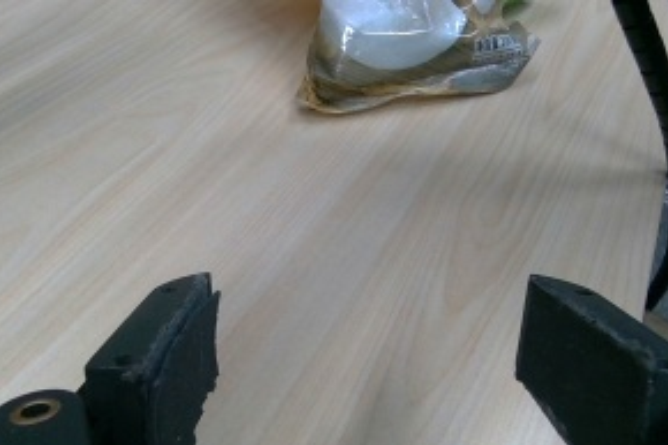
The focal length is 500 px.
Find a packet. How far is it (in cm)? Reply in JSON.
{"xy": [395, 49], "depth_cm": 25.5}
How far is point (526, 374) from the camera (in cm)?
10.3
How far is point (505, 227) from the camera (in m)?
0.225
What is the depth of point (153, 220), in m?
0.214
